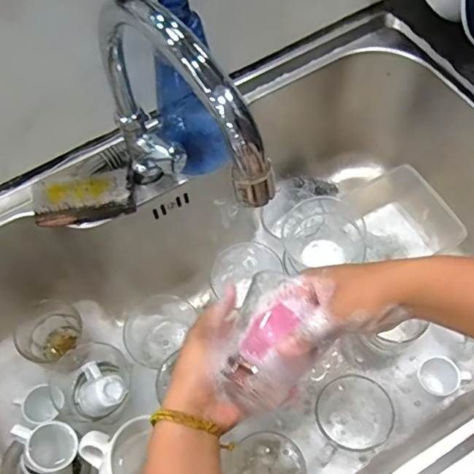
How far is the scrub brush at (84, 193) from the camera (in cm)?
53.9
